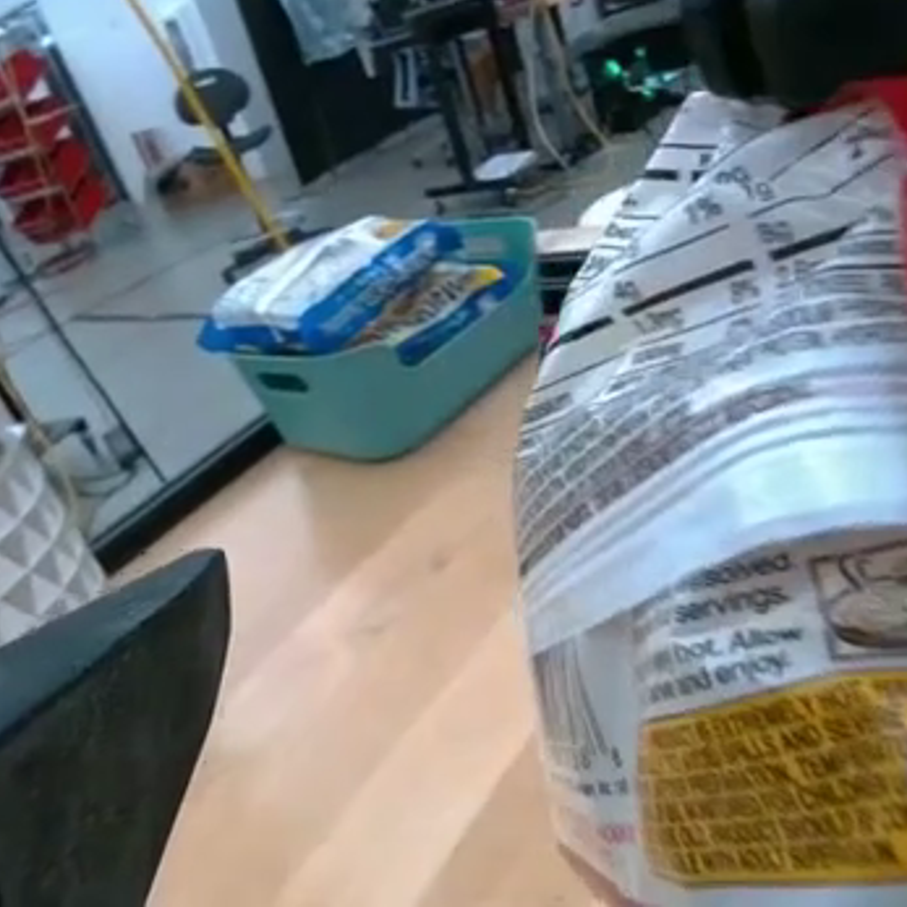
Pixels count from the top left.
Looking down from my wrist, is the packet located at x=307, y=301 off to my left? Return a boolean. True
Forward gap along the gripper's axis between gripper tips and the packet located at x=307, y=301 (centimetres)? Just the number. 37.1
